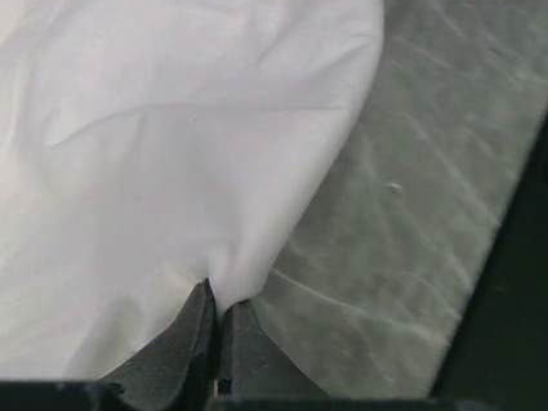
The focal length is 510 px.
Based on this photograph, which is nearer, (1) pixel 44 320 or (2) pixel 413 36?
(1) pixel 44 320

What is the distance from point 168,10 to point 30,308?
174 mm

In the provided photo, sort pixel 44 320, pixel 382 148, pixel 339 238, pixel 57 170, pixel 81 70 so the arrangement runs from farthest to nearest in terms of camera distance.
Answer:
pixel 382 148
pixel 339 238
pixel 81 70
pixel 57 170
pixel 44 320

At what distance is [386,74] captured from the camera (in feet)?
1.209

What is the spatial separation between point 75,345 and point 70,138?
102mm

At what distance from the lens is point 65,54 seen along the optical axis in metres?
0.266

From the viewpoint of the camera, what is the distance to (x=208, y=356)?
0.093 meters

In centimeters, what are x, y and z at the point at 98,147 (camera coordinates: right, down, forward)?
(-8.5, -2.8, 24.3)

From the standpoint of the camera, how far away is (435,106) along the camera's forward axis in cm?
36.9

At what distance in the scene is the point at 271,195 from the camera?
6.04 inches

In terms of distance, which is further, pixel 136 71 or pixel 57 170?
pixel 136 71

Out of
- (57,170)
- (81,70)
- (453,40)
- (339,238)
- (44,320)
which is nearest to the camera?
(44,320)

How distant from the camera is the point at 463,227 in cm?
33.6

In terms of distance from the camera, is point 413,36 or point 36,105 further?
point 413,36

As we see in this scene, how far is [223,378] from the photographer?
0.274ft

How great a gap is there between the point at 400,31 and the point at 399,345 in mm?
231

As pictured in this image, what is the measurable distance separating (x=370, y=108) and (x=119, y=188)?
19.2 centimetres

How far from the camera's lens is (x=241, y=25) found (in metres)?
0.274

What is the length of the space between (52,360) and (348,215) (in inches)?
7.43

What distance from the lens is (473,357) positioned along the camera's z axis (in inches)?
11.81

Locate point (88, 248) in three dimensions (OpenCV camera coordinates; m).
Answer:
(-0.085, 0.020, 0.226)

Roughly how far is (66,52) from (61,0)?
40 millimetres

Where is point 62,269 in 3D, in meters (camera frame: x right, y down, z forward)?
(-0.097, 0.030, 0.224)
